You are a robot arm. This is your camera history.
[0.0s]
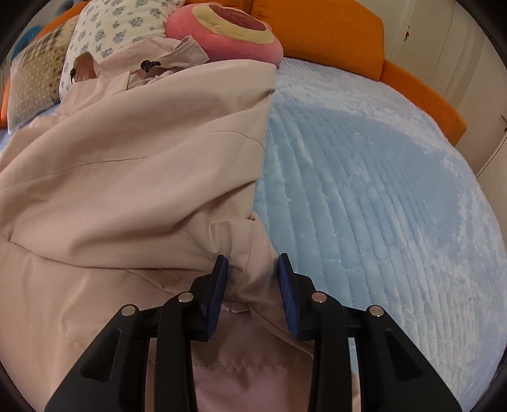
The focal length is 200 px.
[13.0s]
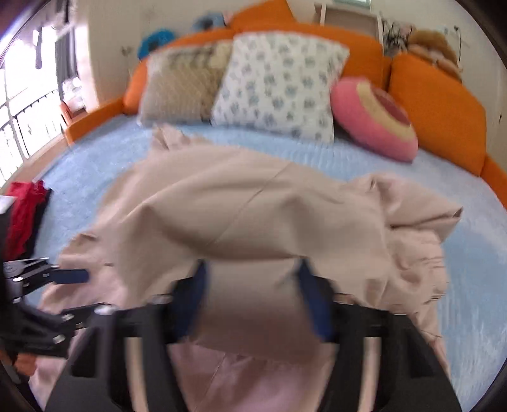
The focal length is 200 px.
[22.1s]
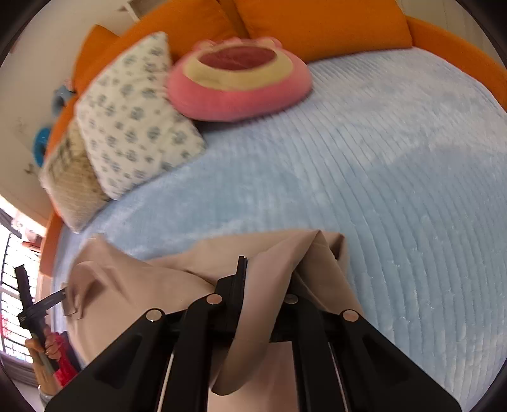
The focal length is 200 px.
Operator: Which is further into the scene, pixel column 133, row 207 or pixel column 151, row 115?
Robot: Pixel column 133, row 207.
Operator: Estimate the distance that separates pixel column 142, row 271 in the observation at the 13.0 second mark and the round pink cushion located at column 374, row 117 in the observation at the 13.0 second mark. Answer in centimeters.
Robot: ~58.9 centimetres.
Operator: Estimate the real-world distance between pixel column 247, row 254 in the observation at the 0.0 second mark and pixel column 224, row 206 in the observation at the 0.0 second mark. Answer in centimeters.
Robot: ~3.5 centimetres.
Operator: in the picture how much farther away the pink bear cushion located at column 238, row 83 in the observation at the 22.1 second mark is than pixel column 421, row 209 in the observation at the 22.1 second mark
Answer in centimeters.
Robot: ~15.2 centimetres.
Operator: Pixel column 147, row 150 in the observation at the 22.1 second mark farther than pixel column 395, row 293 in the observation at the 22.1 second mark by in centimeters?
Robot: ~25.9 centimetres.
